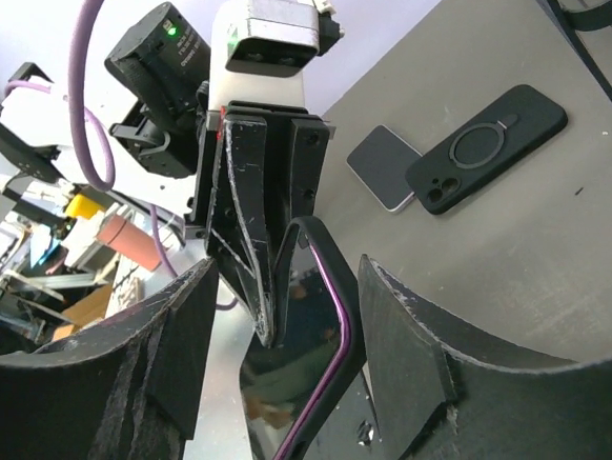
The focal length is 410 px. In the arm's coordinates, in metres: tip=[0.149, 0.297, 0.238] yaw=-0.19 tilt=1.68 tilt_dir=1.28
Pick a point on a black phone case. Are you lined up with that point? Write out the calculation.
Black phone case: at (524, 118)
Spot straight below the gripper: (331, 298)
Offset right in the picture ≈ 0.112 m
Offset up in the picture ≈ 0.247 m
Picture right, in the arm's axes = (cos(yaw), sin(yaw)) = (cos(-0.19), sin(-0.19)) = (0.982, -0.189)
Picture up, in the arm's axes = (-sin(yaw), cos(yaw)) = (0.189, 0.982)
Move = offset right · picture right + offset up · picture up = 0.112 · (0.982, -0.189) + 0.247 · (0.189, 0.982) = (0.157, 0.221) m
Target = tip + move = (0.149, 0.297) + (0.157, 0.221) = (0.306, 0.518) m
Distance to move = √(0.157² + 0.221²) = 0.271 m
Lined up (within 0.02 m)? 0.271 ≥ 0.02, so no
